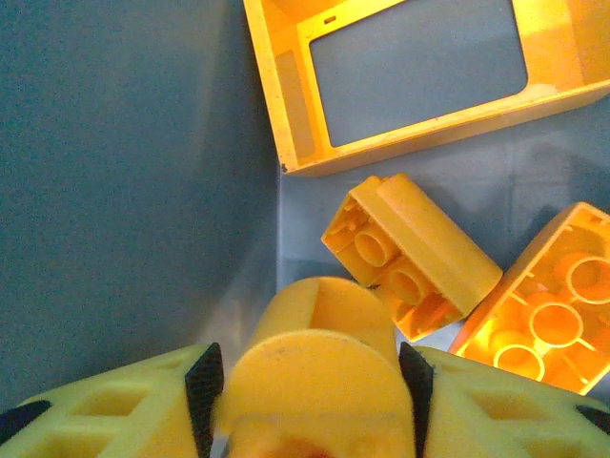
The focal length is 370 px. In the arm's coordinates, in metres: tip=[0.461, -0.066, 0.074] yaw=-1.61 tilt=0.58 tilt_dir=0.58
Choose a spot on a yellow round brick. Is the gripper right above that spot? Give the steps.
Yellow round brick: pixel (324, 315)
Spot straight below the gripper: (309, 364)
Error right in the picture ≈ 0.005 m
Error up in the picture ≈ 0.013 m
Picture right, in the arm's axes = (cos(yaw), sin(yaw)) = (cos(-1.61), sin(-1.61)) = (-0.039, -0.999)
Picture up, in the arm's axes = (-sin(yaw), cos(yaw)) = (0.999, -0.039)
Move = error right × picture right + error up × picture up = 0.005 × (-0.039, -0.999) + 0.013 × (0.999, -0.039) = (0.013, -0.006) m
Target = tip + move = (0.461, -0.066) + (0.013, -0.006) = (0.474, -0.072) m
Length of the move = √(0.013² + (-0.006)²) = 0.014 m
Lined up (within 0.02 m)? 0.014 < 0.02, so yes
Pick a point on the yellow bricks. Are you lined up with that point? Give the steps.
Yellow bricks: pixel (412, 253)
Spot straight below the gripper: (309, 364)
Error right in the picture ≈ 0.023 m
Error up in the picture ≈ 0.027 m
Picture right, in the arm's axes = (cos(yaw), sin(yaw)) = (cos(-1.61), sin(-1.61)) = (-0.039, -0.999)
Picture up, in the arm's axes = (-sin(yaw), cos(yaw)) = (0.999, -0.039)
Move = error right × picture right + error up × picture up = 0.023 × (-0.039, -0.999) + 0.027 × (0.999, -0.039) = (0.026, -0.024) m
Target = tip + move = (0.461, -0.066) + (0.026, -0.024) = (0.487, -0.090) m
Length of the move = √(0.026² + (-0.024)²) = 0.035 m
Lined up (within 0.02 m)? 0.035 ≥ 0.02, so no
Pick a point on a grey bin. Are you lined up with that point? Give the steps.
Grey bin: pixel (114, 191)
Spot straight below the gripper: (309, 364)
Error right in the picture ≈ -0.041 m
Error up in the picture ≈ 0.042 m
Picture right, in the arm's axes = (cos(yaw), sin(yaw)) = (cos(-1.61), sin(-1.61)) = (-0.039, -0.999)
Picture up, in the arm's axes = (-sin(yaw), cos(yaw)) = (0.999, -0.039)
Move = error right × picture right + error up × picture up = -0.041 × (-0.039, -0.999) + 0.042 × (0.999, -0.039) = (0.044, 0.039) m
Target = tip + move = (0.461, -0.066) + (0.044, 0.039) = (0.505, -0.027) m
Length of the move = √(0.044² + 0.039²) = 0.059 m
Lined up (within 0.02 m)? 0.059 ≥ 0.02, so no
